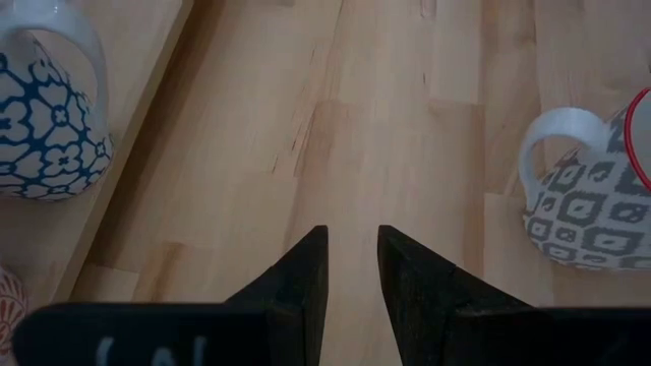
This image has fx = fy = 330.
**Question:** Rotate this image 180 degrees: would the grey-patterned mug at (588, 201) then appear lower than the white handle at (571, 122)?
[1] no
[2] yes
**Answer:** 1

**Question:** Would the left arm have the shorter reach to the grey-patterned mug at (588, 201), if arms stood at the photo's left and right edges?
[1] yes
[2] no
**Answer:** 2

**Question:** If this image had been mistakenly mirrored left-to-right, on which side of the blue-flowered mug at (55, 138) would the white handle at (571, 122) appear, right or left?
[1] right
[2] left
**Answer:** 2

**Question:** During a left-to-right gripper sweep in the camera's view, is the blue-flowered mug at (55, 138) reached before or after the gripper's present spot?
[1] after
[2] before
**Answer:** 2

